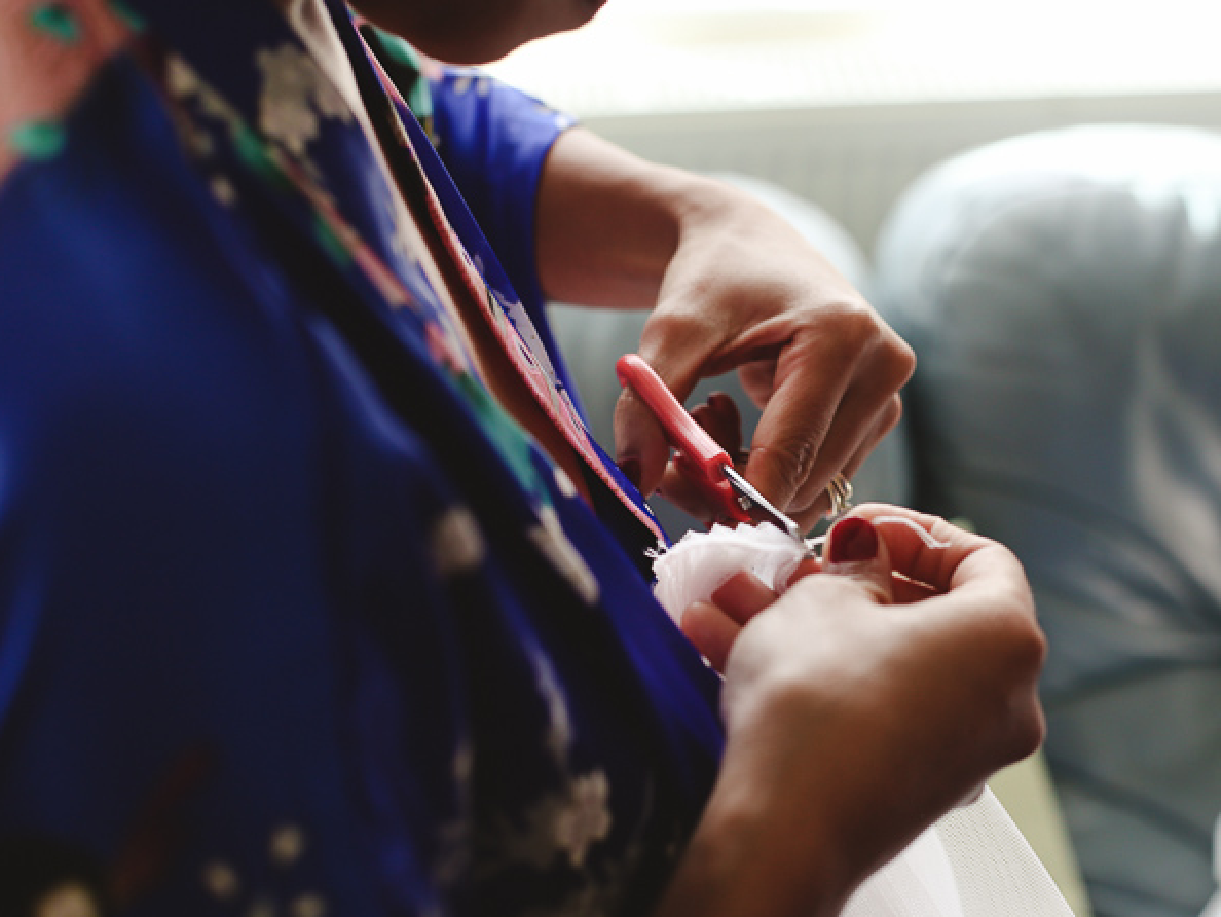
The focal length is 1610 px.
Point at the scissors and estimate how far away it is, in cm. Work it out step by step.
Pixel: (701, 451)
Opposite edges: (619, 358), (806, 547)
Span in the image = √((806 − 619)² + (547 − 358)²) = 266 px
Actual span ≈ 9.0 cm
Distance = focal length × actual span ÷ span in the image = 1610 × 9.0 ÷ 266 = 54.5 cm
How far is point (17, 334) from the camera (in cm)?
31.2
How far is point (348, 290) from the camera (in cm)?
35.2
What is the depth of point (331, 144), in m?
0.371
